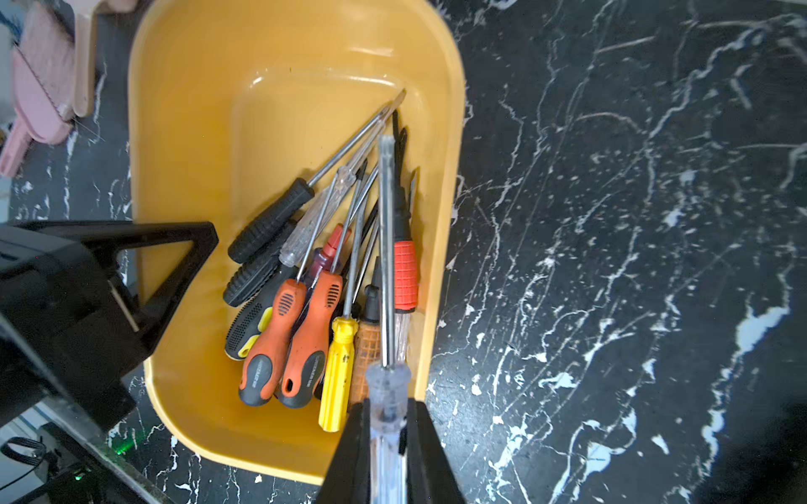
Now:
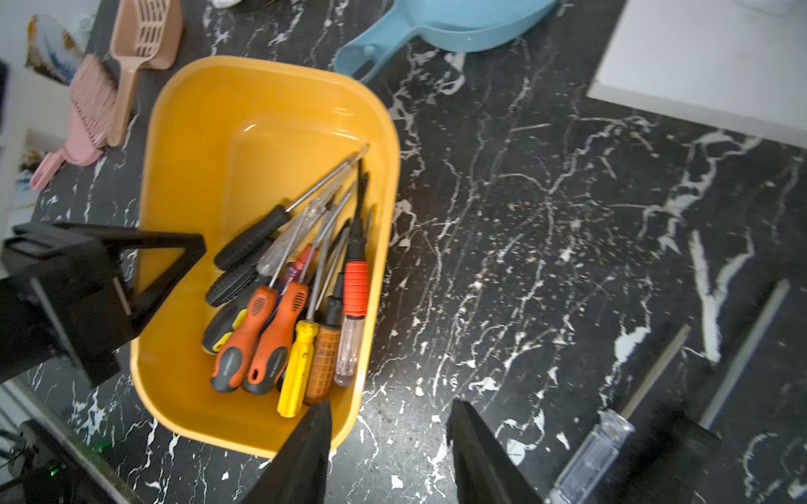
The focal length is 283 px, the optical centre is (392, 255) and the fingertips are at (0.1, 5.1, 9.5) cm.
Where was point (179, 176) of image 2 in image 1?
[173, 151]
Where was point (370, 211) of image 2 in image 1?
[412, 177]
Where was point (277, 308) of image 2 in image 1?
[308, 305]
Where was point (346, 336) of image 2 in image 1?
[393, 333]
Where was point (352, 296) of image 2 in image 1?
[400, 285]
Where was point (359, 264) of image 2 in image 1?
[405, 245]
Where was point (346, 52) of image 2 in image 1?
out of view
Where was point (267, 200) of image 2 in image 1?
[284, 173]
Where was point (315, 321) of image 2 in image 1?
[353, 317]
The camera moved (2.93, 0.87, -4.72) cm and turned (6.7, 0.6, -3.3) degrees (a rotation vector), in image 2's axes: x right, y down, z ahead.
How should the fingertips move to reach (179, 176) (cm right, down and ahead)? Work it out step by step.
In image 1: (173, 151)
Lens distortion: small, but non-square pixels can throw off triangulation
Depth by eye ≈ 20.3 cm
Right of the camera ≈ -15.3 cm
Down from the camera ≈ -5.3 cm
From the fingertips = (right, down, depth) − fingertips = (-15.3, -5.3, 20.3) − (0.1, 5.1, 9.5) = (-15.4, -10.4, 10.8) cm
Is that point where the fingertips would close? no
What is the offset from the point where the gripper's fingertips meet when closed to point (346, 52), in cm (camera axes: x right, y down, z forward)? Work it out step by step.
In image 1: out of view, so can't triangulate
Depth by eye ≈ 23.8 cm
Right of the camera ≈ -3.9 cm
Down from the camera ≈ -16.0 cm
From the fingertips = (right, down, depth) − fingertips = (-3.9, -16.0, 23.8) − (0.1, 5.1, 9.5) = (-4.0, -21.1, 14.3) cm
Is that point where the fingertips would close? no
